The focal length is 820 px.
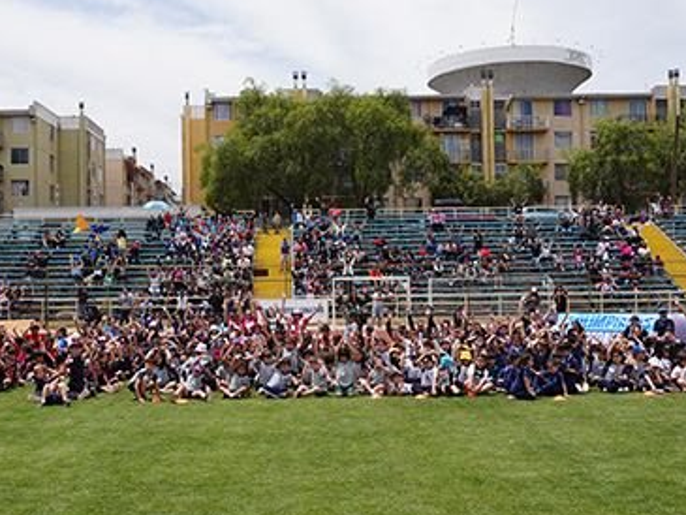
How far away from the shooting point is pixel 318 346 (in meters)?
14.4

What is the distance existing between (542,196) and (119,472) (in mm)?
56860

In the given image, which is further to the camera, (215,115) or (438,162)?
(215,115)

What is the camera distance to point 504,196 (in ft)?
194

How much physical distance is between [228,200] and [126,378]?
34.5 metres

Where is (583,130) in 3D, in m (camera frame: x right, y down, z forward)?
(18.69, -9.87, 66.44)

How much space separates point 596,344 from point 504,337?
6.19 ft

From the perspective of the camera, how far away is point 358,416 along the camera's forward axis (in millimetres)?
11521

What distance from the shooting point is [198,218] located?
37163 millimetres

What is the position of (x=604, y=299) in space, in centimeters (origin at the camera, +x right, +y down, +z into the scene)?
(832, 138, 2705)

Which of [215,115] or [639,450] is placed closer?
[639,450]

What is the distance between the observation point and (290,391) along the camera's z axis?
43.7 feet

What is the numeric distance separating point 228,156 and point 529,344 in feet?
114

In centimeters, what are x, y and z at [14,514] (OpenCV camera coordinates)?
(-284, 222, 685)

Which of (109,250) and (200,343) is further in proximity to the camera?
(109,250)

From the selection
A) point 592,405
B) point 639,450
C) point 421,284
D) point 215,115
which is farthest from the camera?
point 215,115

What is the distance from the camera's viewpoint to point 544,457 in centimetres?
904

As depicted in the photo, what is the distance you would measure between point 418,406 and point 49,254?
2374 centimetres

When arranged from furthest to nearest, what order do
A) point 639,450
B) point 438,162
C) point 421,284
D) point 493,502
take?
point 438,162, point 421,284, point 639,450, point 493,502

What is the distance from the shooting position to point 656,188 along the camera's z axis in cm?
5618

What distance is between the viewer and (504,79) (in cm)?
6849

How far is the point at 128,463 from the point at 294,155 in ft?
128

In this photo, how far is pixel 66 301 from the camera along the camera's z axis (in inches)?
1088
